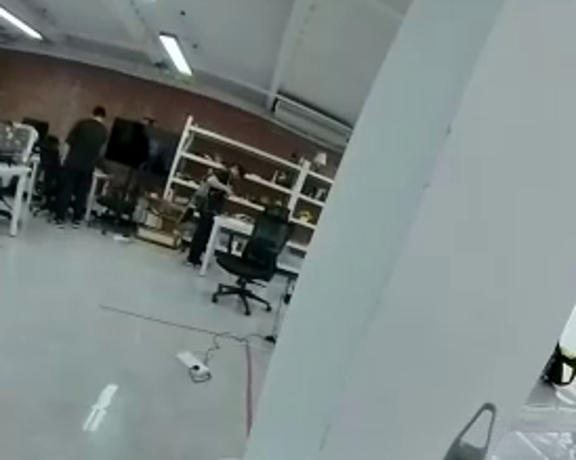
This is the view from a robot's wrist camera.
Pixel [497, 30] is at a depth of 18 centimeters.
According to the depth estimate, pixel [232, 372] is 197 centimeters from the camera.
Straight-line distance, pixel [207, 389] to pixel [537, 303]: 187 centimeters.
